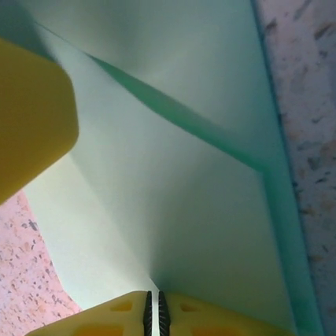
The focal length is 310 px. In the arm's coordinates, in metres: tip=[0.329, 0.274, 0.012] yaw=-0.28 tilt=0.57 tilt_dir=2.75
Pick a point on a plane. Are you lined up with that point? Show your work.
Plane: at (174, 196)
Spot straight below the gripper: (160, 301)
Offset right in the image ≈ 0.004 m
Offset up in the image ≈ 0.037 m
Image right, in the arm's axes = (cos(yaw), sin(yaw)) = (cos(-0.28), sin(-0.28)) = (0.961, -0.276)
Image up, in the arm's axes = (-sin(yaw), cos(yaw)) = (0.276, 0.961)
Move = offset right × image right + offset up × image up = 0.004 × (0.961, -0.276) + 0.037 × (0.276, 0.961) = (0.014, 0.034) m
Target = tip + move = (0.329, 0.274) + (0.014, 0.034) = (0.343, 0.308) m
Length of the move = √(0.014² + 0.034²) = 0.037 m
Lined up (within 0.02 m)? 0.037 ≥ 0.02, so no
